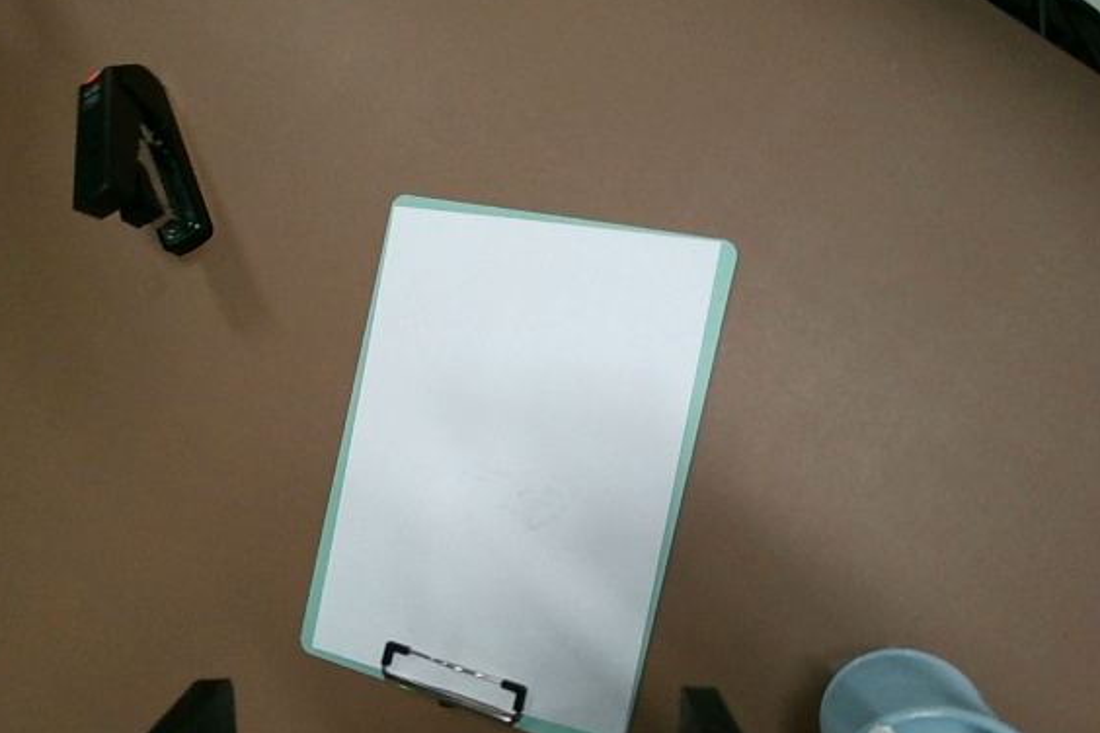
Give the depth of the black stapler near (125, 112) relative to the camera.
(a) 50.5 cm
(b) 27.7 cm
a
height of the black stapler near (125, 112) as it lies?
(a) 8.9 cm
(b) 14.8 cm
a
